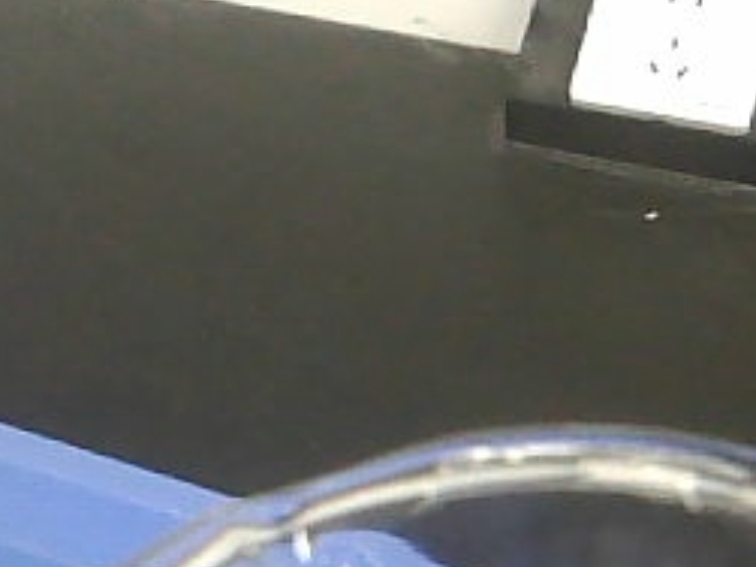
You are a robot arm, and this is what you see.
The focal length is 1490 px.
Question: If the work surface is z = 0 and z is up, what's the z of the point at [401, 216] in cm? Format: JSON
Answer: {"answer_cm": 0.0}

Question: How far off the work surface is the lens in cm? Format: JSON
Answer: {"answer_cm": 36.0}

